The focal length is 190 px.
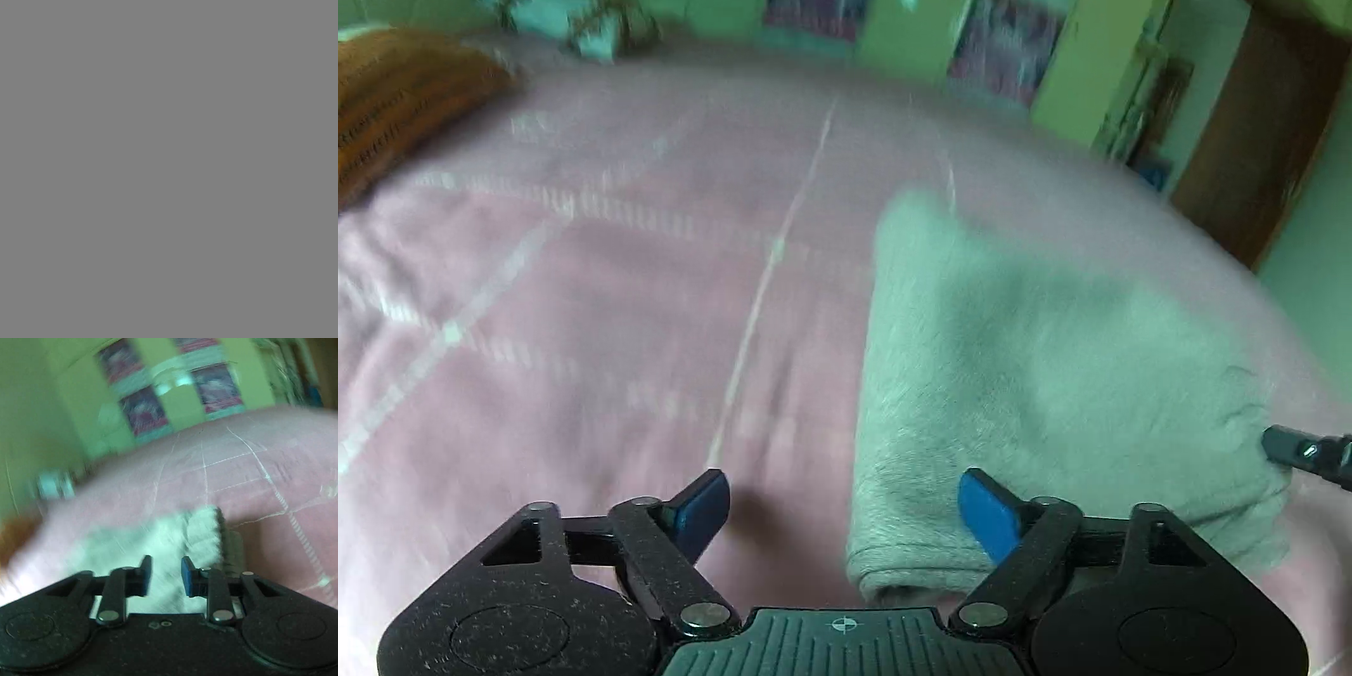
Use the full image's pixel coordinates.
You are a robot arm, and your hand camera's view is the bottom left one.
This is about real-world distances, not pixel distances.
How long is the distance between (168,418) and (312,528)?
1.828 metres

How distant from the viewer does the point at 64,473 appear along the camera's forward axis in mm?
1012

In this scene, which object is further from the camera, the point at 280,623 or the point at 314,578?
the point at 314,578

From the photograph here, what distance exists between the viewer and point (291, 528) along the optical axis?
0.230m

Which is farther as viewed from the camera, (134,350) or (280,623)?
(134,350)

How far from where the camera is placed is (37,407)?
1345mm

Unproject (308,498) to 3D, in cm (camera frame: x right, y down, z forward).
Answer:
(23.0, -1.6, 26.2)

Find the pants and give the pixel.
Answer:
(171,535)

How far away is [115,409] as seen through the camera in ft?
5.828

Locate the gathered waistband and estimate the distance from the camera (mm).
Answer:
(205,530), 191 mm

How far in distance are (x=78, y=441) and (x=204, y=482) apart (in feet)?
6.401

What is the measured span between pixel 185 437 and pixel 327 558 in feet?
2.863

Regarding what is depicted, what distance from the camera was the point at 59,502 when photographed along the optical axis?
853 mm

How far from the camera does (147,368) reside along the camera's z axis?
1.525m

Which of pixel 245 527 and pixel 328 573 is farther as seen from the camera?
pixel 245 527

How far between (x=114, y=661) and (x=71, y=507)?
2.463 ft

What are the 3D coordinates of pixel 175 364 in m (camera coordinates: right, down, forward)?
(0.063, -1.361, 1.482)

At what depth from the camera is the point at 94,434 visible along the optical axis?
6.352 ft

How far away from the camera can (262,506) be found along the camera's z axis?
0.298m
